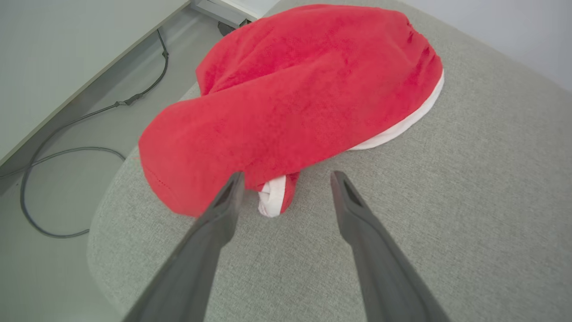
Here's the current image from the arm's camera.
Input: Let me know the length of the garment. Report lengths in mm. Number only.
Output: 253
Input: i need the depth for the grey cushion
Report lengths in mm. Number only.
Output: 179
Input: Depth to the garment, please. Report lengths in mm. Number only.
Output: 161
